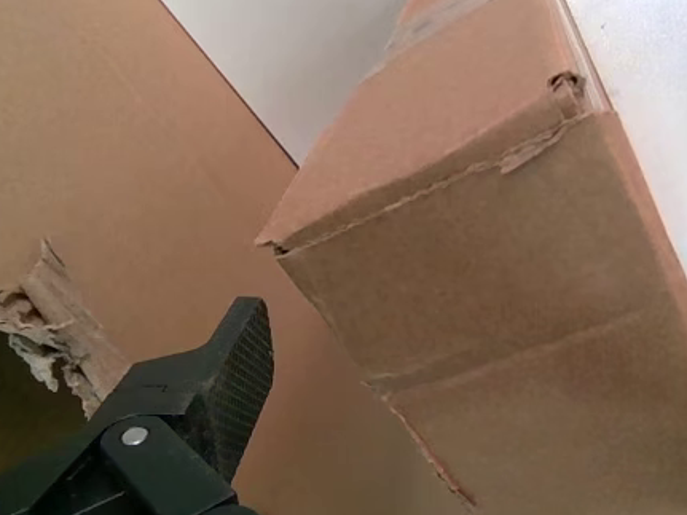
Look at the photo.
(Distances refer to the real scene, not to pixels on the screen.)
Query: How long would a straight line from the spot at pixel (223, 437) to the spot at pixel (120, 139) be? No need to be exact.
Result: About 161 mm
Query: What depth would a depth sensor at the camera report for the spot at pixel (37, 294)? No need to be exact.
Result: About 195 mm
Query: The spot at pixel (10, 216) closer than the spot at pixel (120, 139)?
Result: Yes
Query: how far between the spot at pixel (37, 294) and the spot at pixel (10, 216)
No need to be exact.
Result: About 27 mm
Query: distance from camera to the spot at pixel (223, 437)? No need to be exact.
Result: About 131 mm
Query: Along the optical axis, what's the offset from the spot at pixel (21, 45) to the spot at pixel (195, 70)? No need to be exact.
Result: About 78 mm
Query: Is it more than 690 mm from the camera to the spot at pixel (133, 82)?
Result: No
